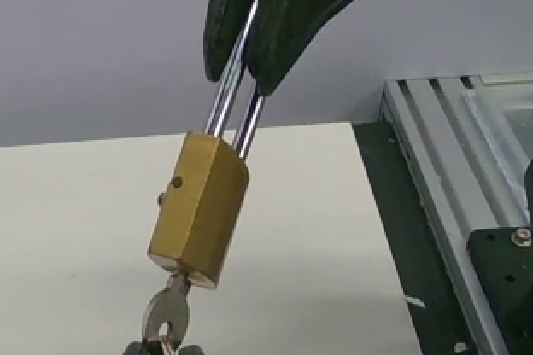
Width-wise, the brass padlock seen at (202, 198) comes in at 0.017 m.
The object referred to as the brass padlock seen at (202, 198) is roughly 0.028 m long.
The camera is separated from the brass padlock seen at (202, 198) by 0.134 m.
